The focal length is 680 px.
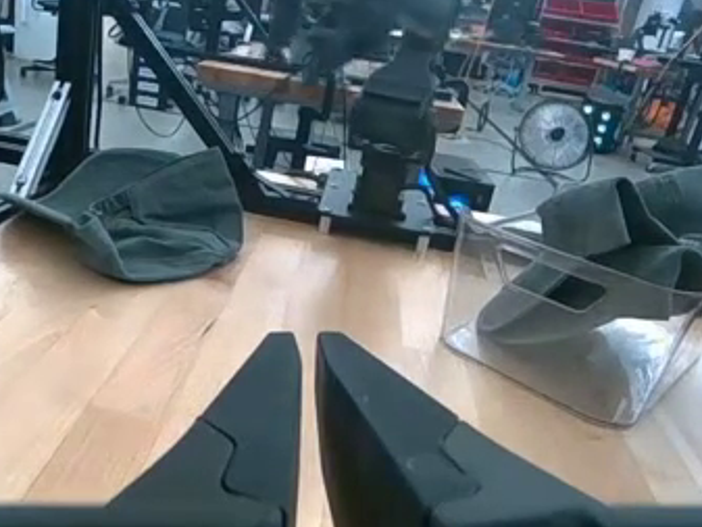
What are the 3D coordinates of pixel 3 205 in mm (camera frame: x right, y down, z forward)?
(-364, -62, 660)

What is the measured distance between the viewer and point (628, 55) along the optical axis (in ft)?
14.289

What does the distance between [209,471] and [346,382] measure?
30mm

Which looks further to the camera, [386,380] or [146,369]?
[146,369]

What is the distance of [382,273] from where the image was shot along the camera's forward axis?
72.0 cm

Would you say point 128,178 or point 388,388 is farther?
point 128,178

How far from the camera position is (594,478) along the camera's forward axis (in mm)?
456

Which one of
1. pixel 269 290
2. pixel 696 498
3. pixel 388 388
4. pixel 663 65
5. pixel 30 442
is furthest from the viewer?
pixel 663 65

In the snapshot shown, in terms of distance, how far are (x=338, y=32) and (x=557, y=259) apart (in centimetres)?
23.8

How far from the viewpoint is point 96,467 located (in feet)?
1.131

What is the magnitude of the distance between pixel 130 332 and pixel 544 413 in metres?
0.309

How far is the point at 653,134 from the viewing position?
4487mm

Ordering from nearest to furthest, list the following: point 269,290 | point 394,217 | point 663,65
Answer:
point 269,290 → point 394,217 → point 663,65

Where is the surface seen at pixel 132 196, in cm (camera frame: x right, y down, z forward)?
(-21.7, -6.6, 64.7)

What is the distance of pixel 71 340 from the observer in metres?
0.458

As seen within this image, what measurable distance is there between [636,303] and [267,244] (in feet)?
1.219

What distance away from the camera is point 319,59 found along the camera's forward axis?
1.789 ft

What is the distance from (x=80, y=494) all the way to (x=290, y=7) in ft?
1.287

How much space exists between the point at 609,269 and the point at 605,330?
0.079m

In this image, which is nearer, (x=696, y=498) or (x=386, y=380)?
(x=386, y=380)

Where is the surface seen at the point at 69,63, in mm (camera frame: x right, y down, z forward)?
(-336, -241, 767)

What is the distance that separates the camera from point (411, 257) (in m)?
0.792

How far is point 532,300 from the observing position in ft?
1.745
